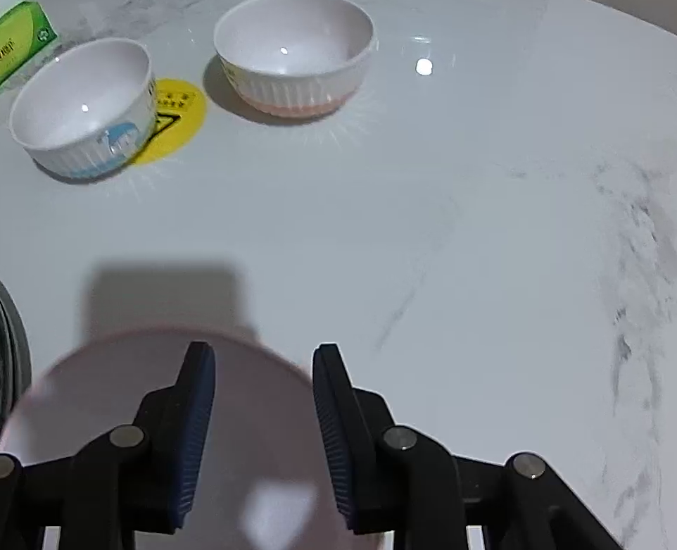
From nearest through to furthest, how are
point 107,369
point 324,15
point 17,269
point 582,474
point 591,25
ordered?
1. point 107,369
2. point 582,474
3. point 17,269
4. point 324,15
5. point 591,25

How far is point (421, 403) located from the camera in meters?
0.23

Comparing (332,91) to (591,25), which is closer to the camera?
(332,91)

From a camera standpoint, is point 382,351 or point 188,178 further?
point 188,178

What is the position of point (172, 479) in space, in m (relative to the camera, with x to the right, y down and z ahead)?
(-0.028, 0.038, 0.068)

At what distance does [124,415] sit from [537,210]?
0.920 ft

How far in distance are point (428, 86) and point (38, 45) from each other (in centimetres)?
42.0

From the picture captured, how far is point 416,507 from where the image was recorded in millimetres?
64

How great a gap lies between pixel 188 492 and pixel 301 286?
18.3 centimetres

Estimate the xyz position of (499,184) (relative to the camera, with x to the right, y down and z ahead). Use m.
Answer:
(0.116, -0.061, 0.289)

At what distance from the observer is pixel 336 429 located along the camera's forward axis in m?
0.09

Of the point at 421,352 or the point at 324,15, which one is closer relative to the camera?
the point at 421,352

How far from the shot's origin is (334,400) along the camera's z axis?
0.313ft

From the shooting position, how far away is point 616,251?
0.27 metres

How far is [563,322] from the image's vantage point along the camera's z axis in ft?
0.81

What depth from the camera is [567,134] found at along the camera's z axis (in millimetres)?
317

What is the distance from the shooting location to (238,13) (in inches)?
10.90

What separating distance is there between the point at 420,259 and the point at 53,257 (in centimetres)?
24.4

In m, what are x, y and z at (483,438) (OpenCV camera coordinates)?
(0.082, 0.090, 0.219)

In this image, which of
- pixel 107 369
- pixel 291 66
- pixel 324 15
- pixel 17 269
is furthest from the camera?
pixel 291 66

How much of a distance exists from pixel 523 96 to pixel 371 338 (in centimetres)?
25.5

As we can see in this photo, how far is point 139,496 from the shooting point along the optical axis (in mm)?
63

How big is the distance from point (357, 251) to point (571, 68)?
0.32 meters
